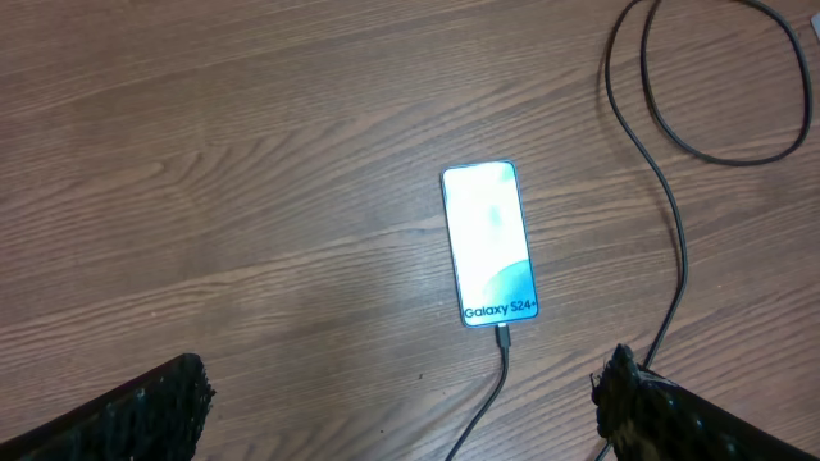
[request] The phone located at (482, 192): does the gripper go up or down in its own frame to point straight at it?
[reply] Down.
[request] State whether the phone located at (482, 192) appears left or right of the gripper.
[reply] Right.
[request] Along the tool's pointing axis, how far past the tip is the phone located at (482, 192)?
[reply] 0.318 meters.
